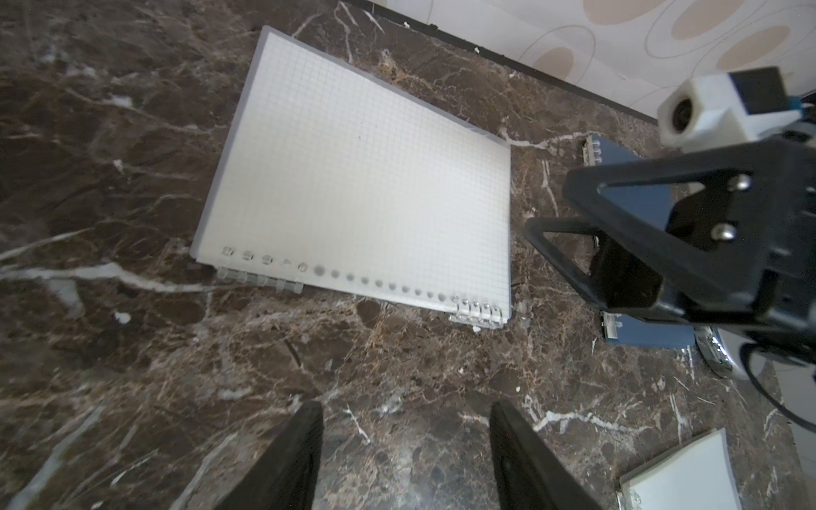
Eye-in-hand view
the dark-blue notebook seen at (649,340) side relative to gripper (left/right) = right
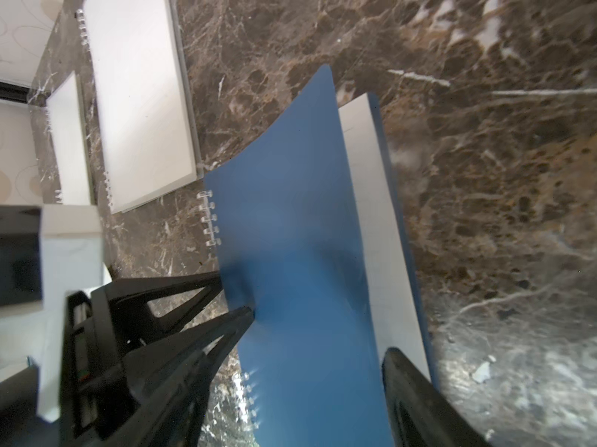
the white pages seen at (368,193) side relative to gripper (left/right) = right
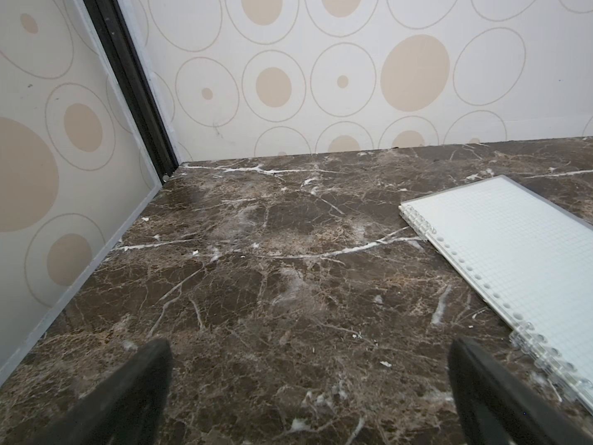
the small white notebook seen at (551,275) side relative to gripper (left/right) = right
